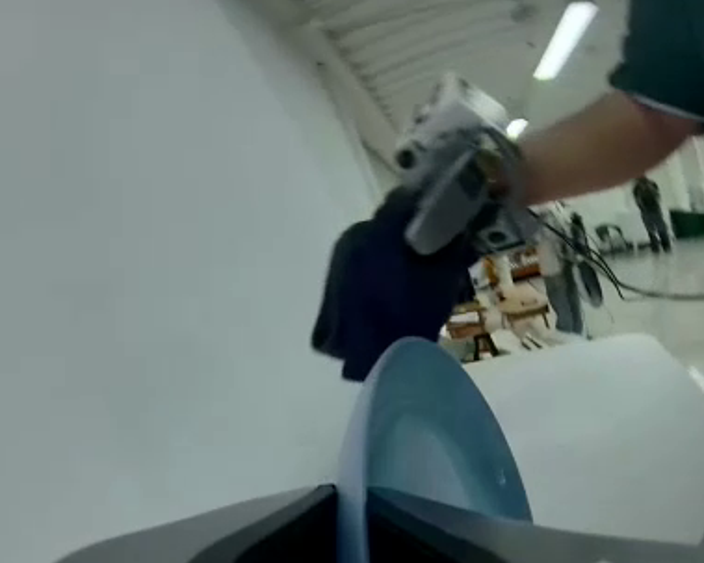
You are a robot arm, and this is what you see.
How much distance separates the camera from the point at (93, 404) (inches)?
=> 8.8 inches.
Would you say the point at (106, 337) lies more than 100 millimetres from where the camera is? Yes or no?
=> Yes.
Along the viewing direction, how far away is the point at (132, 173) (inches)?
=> 14.9 inches.
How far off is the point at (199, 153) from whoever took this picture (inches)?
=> 20.8 inches.
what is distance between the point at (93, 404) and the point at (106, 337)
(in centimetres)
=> 8.3 centimetres.
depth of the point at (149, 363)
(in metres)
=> 0.306 metres.
